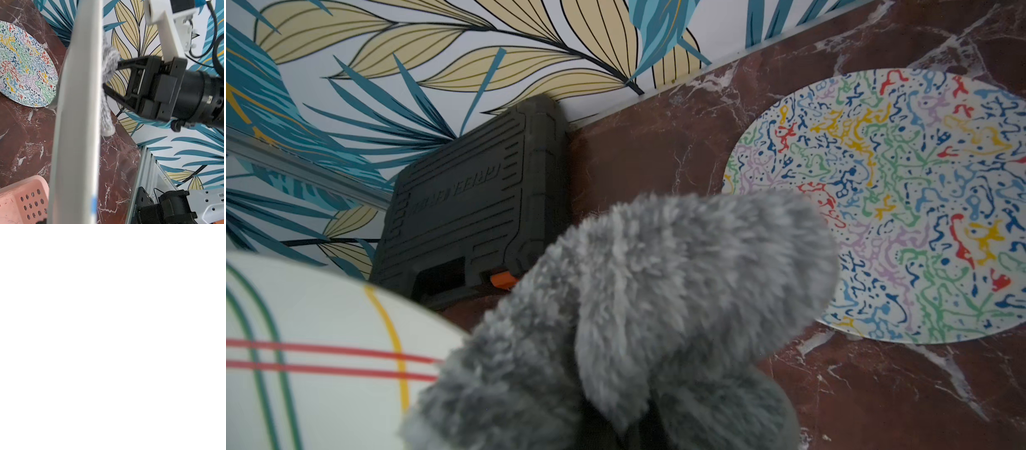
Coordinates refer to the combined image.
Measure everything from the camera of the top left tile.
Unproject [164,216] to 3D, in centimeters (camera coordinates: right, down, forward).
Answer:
(11.9, 24.3, 54.6)

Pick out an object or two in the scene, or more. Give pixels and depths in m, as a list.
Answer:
- squiggle-patterned plate (16, 62): 0.475 m

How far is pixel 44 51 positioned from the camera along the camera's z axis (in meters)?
0.592

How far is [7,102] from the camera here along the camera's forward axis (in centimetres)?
40.2

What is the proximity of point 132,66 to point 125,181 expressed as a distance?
459 mm

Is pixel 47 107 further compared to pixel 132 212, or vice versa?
pixel 132 212

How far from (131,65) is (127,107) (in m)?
0.048

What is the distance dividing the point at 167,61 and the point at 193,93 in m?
0.044

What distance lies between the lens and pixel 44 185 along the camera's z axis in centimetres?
29.3

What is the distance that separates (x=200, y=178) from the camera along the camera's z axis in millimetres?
881

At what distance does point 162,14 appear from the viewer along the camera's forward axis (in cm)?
25.9

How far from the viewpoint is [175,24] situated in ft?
0.865

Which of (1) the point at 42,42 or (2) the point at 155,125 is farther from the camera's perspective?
(2) the point at 155,125

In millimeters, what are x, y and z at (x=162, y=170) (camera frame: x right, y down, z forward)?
(190, 224, 896)

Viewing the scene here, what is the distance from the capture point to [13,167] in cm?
34.7

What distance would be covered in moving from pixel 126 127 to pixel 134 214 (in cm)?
34.6

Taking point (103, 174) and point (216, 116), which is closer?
point (216, 116)

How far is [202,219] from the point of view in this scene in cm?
51.1
